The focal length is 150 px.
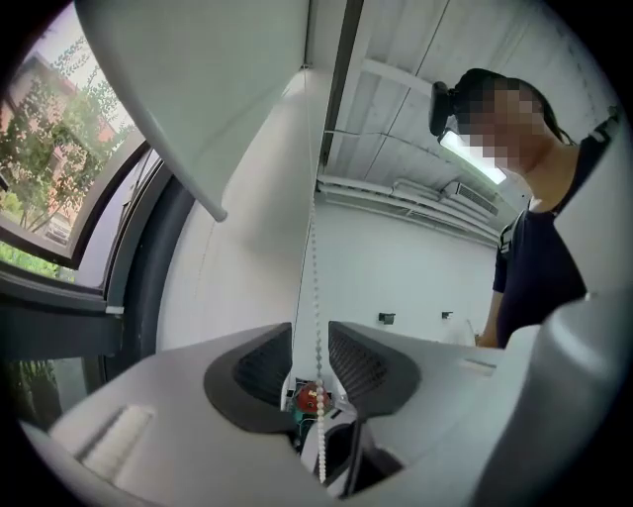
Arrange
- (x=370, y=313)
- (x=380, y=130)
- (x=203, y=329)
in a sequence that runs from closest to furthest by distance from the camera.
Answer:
(x=203, y=329) → (x=380, y=130) → (x=370, y=313)

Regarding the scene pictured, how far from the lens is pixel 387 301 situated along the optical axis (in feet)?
6.061

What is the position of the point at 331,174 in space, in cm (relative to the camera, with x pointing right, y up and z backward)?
(24.6, 101.1, -184.3)

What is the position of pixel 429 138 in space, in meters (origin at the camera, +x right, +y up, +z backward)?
(1.380, 1.341, -1.244)

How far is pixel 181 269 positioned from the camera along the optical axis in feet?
0.658

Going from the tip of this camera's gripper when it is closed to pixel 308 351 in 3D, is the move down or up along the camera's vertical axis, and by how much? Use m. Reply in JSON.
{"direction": "down", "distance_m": 1.056}

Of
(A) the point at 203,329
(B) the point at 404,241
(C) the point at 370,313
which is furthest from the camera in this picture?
(B) the point at 404,241

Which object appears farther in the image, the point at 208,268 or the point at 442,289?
the point at 442,289

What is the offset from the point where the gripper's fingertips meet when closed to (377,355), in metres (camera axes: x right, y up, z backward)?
(0.023, 0.003, 0.050)

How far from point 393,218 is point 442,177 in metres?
1.031

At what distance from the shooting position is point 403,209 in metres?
2.214

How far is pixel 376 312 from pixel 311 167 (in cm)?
197.6

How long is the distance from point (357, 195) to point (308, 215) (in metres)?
1.935

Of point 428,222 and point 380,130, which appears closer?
point 380,130

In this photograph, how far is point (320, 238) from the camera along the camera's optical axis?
199.2 cm

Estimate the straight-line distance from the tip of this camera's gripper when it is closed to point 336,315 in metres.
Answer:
1.795

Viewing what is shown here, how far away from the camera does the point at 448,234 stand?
7.765 feet

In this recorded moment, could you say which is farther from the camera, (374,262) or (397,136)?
(374,262)

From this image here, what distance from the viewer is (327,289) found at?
5.924 ft

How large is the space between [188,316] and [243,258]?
0.426ft

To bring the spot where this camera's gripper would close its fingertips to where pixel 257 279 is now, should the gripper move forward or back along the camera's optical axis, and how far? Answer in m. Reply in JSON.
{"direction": "forward", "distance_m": 0.097}

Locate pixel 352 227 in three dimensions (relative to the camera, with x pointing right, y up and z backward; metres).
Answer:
(0.568, 0.346, -2.103)

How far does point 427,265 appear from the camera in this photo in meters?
2.086

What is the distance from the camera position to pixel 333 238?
2015 millimetres

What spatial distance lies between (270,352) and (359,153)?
2125mm

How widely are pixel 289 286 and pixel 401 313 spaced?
219.4cm

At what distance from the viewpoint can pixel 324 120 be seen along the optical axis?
0.346m
